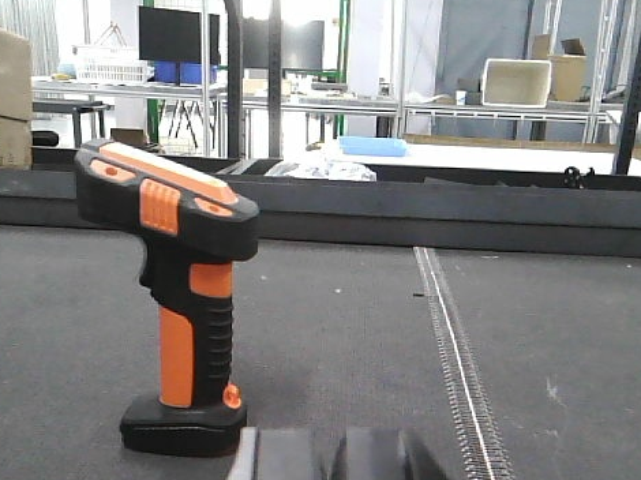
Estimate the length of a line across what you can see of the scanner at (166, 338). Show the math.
Physical size ≈ 17.9 cm
Edge pixels: (166, 160), (166, 453)
Apparent size = 453 − 160 = 293 px
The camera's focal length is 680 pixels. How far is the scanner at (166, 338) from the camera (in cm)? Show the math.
Depth = focal length × physical size / apparent size = 680 × 17.9 / 293 = 41.5 cm
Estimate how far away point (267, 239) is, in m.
0.942
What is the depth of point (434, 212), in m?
0.913
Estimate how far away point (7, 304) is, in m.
0.662
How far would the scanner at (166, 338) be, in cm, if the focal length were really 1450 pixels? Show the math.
Depth = focal length × physical size / apparent size = 1450 × 17.9 / 293 = 88.6 cm
